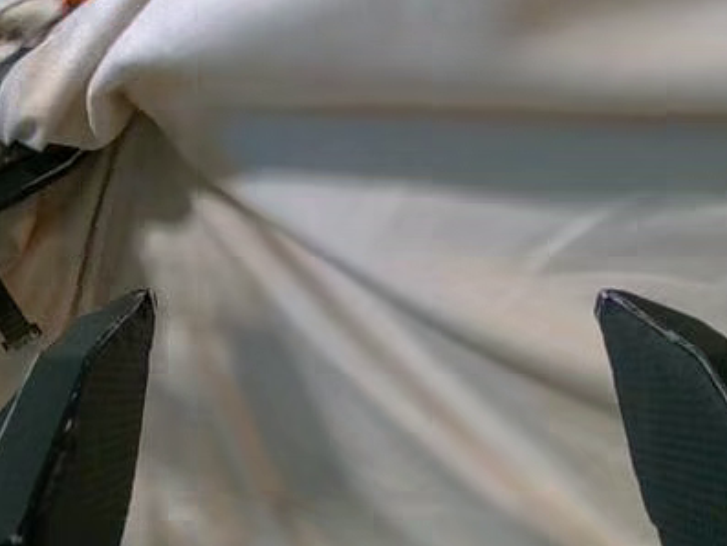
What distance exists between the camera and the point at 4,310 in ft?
0.655

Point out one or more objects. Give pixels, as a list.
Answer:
- white pillow [499,152]

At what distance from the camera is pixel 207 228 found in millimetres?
204

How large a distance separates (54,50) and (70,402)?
0.383 feet

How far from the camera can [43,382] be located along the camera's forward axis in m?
0.081

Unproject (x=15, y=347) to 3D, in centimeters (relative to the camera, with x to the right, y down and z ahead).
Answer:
(-9.8, 2.1, 20.6)

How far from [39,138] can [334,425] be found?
0.102 m

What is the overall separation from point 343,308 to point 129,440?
0.099 metres

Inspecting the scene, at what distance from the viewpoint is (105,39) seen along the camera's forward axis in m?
0.168

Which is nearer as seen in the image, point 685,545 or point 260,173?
point 685,545

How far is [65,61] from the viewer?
0.539ft

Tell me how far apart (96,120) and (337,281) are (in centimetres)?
7.1

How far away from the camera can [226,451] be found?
216mm

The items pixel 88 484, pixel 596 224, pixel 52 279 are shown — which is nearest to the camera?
pixel 88 484

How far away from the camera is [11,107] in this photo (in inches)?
6.46

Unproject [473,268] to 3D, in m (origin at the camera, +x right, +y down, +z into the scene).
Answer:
(0.024, -0.001, 0.166)

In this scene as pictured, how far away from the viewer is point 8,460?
0.072 metres

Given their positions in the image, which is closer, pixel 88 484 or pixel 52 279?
pixel 88 484
